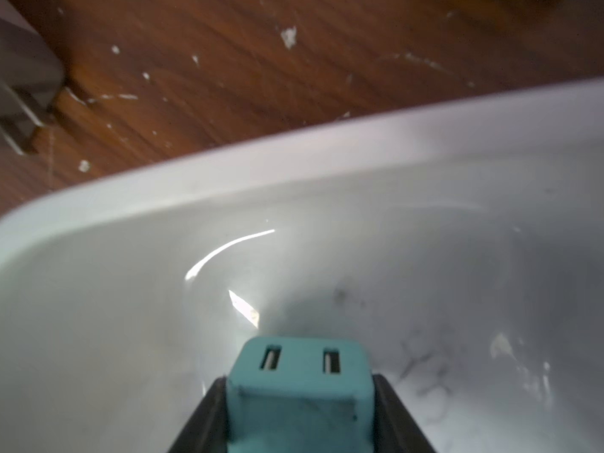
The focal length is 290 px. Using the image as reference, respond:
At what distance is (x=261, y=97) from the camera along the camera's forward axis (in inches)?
3.70

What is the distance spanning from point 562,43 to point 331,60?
0.061 metres

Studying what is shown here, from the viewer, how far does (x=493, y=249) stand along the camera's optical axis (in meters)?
0.097

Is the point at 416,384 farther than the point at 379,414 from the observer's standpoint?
Yes

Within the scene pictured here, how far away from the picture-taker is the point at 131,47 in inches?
3.77

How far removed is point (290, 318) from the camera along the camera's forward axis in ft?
0.356

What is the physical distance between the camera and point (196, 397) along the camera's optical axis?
105 millimetres

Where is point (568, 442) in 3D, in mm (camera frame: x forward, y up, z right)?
(105, -70, 92)

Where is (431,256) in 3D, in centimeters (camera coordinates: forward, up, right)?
(9.9, -1.0, 4.3)

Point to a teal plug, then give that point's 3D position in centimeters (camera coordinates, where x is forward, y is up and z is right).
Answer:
[300, 417], at (7.0, -4.4, 0.0)

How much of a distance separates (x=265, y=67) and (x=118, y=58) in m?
0.053

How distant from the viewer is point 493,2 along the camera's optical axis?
0.275ft

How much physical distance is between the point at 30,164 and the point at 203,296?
87 millimetres

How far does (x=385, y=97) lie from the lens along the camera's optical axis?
0.295ft

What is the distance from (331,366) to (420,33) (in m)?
0.092

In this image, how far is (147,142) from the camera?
101mm

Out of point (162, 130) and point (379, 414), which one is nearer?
point (379, 414)
